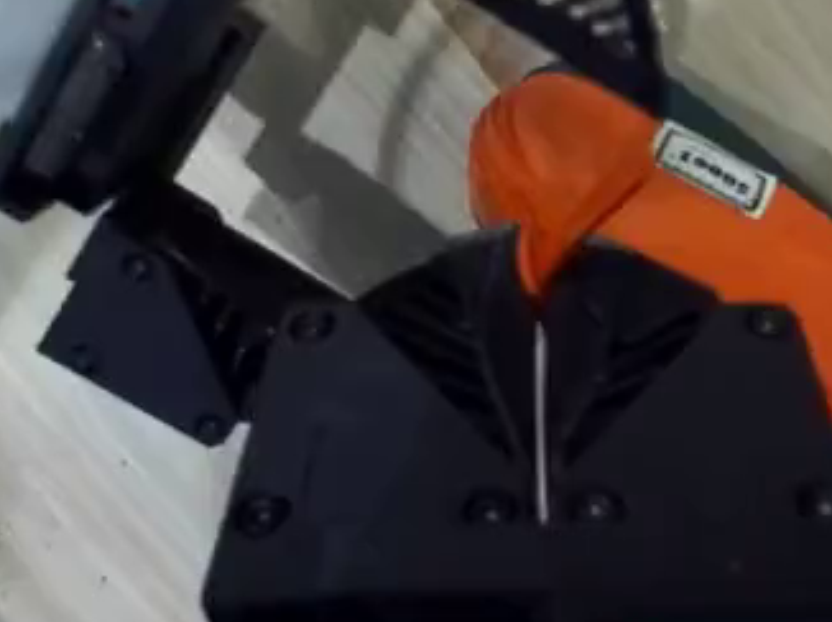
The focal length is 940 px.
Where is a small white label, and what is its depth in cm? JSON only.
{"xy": [692, 159], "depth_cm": 26.4}
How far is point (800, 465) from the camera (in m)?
0.116
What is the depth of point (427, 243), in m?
0.335
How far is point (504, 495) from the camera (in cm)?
11.2
